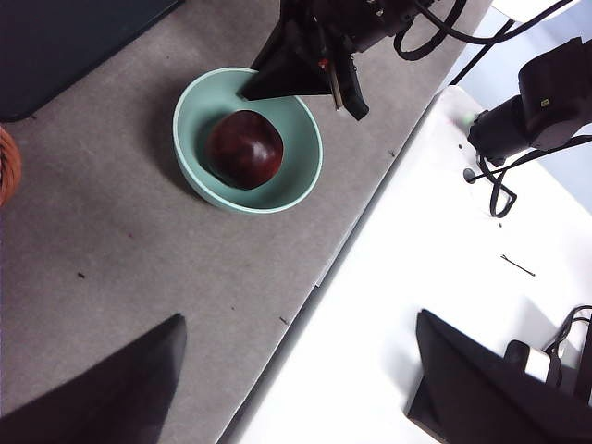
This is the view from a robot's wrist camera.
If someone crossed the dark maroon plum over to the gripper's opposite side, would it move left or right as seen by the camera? right
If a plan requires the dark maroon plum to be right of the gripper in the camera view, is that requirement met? no
